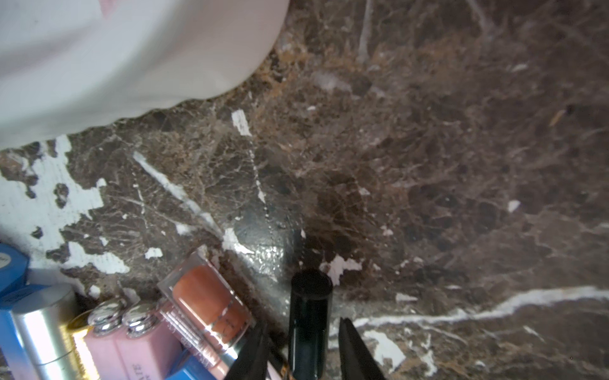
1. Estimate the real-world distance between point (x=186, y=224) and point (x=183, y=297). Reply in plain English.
Straight-line distance, point (x=186, y=224) to point (x=183, y=297): 0.033m.
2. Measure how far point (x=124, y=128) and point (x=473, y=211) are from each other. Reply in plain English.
A string stretched from point (x=124, y=128) to point (x=473, y=211) would measure 0.166m.
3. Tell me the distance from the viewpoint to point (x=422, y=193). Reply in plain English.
The depth at point (x=422, y=193) is 0.094m.
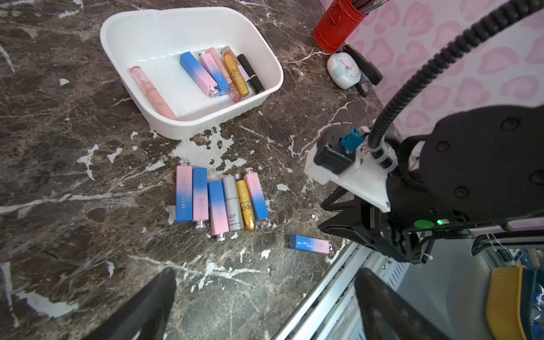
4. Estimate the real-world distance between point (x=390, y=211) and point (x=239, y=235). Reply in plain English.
Straight-line distance, point (x=390, y=211) to point (x=239, y=235): 0.198m.
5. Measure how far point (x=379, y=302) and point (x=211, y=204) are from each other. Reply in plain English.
A string stretched from point (x=379, y=302) to point (x=211, y=204) would measure 0.224m.
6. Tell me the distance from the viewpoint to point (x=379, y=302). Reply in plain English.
The depth at point (x=379, y=302) is 0.077m.
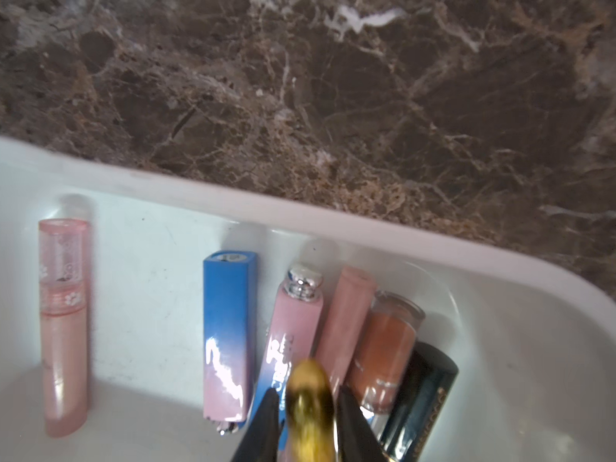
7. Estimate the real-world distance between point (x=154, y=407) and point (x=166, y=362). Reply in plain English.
Straight-line distance, point (x=154, y=407) to point (x=166, y=362): 0.027m.
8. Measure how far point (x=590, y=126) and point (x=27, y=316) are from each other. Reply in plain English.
A string stretched from point (x=590, y=126) to point (x=27, y=316) would measure 0.280m.
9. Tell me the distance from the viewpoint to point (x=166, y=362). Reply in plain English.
The depth at point (x=166, y=362) is 0.137m.
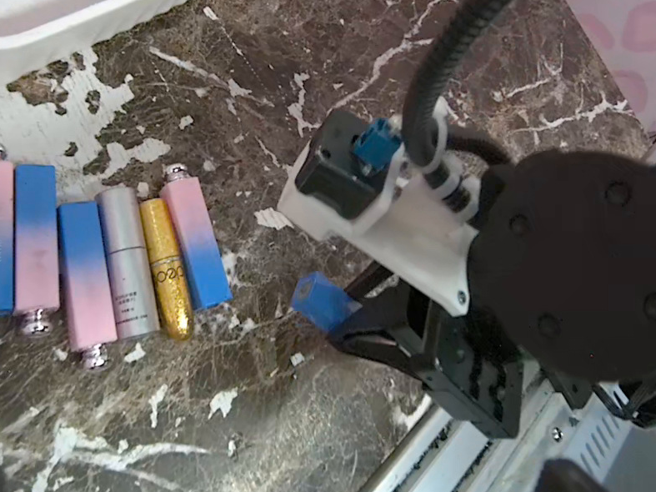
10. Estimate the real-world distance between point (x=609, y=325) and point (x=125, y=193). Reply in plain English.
Straight-line distance, point (x=609, y=325) to point (x=125, y=193): 0.233m.
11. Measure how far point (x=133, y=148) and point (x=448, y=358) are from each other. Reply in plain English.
A string stretched from point (x=133, y=148) to point (x=448, y=358) would measure 0.208m.
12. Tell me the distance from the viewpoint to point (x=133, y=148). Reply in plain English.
The depth at point (x=133, y=148) is 0.324m.
